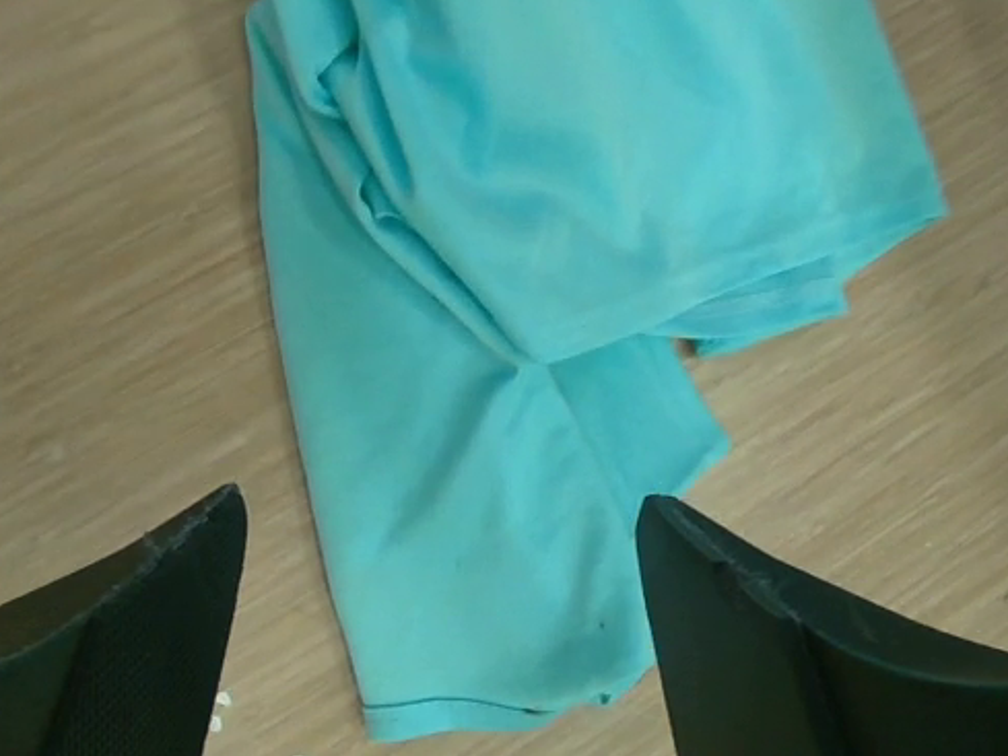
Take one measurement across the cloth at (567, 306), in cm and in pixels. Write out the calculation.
Physical size ≈ 22.9 cm
Endpoints: (279, 327), (844, 287)
Size in the image = √((844 − 279)² + (327 − 287)²) = 566 px
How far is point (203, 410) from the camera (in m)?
0.29
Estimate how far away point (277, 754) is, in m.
0.32
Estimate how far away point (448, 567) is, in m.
0.30
